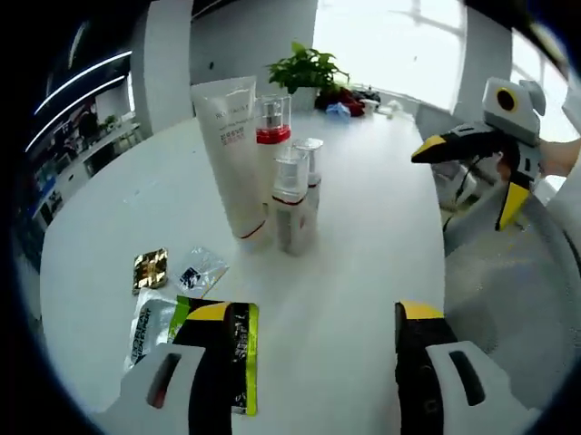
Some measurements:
farthest of the red-collared pump bottle @ <272, 136> and the potted plant @ <309, 68>:
the potted plant
spatial distance the white desk @ <363, 272> to the red-collared pump bottle @ <272, 136>:
7.0 in
est. distance the gold foil sachet @ <150, 269> to the surface at <161, 215>:
4.5 in
measured distance the surface at <419, 261> to the white cream tube @ <231, 154>:
10.0 in
camera depth of the white cream tube @ <231, 154>:
5.3 in
3D distance between the potted plant @ <309, 68> and the surface at <190, 113>:
90.6 in
